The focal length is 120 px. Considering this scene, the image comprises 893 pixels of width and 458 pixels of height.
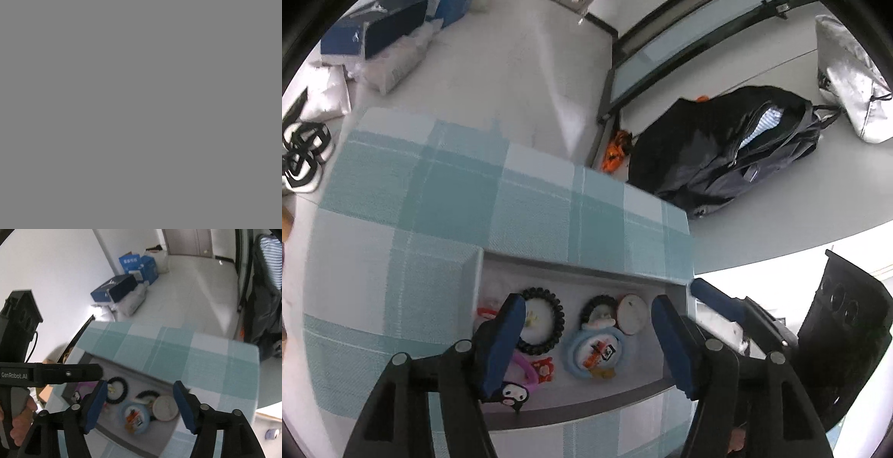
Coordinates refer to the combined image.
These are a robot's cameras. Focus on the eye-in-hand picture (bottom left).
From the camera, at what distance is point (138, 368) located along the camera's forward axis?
221 millimetres

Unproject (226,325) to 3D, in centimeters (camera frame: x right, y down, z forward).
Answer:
(58.8, -13.3, 68.2)

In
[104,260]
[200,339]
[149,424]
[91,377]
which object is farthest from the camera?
[104,260]

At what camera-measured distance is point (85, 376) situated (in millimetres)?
106

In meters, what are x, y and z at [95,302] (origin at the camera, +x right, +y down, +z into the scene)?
(-0.413, -0.375, 1.014)

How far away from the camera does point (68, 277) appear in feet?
2.41

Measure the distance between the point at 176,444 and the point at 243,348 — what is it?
209 millimetres

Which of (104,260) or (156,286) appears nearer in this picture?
(104,260)

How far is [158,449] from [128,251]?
1.63m

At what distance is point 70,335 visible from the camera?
3.013ft

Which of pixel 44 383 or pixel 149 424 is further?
pixel 149 424

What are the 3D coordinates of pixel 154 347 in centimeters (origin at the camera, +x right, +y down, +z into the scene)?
(2.6, 0.8, 23.6)

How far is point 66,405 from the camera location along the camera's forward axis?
0.21 m

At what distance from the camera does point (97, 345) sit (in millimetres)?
285

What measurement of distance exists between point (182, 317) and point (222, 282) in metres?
0.75

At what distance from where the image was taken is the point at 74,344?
92.0cm

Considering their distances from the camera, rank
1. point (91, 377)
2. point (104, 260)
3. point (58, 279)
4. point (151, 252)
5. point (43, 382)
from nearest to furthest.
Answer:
point (43, 382)
point (91, 377)
point (58, 279)
point (104, 260)
point (151, 252)

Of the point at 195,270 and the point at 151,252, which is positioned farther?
the point at 195,270

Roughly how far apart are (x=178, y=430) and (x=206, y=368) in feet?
0.36

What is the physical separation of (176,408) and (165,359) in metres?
0.09

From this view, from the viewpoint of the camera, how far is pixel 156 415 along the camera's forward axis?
153 millimetres

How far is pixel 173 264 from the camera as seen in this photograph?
4.764ft

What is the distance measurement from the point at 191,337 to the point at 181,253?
2.28 m
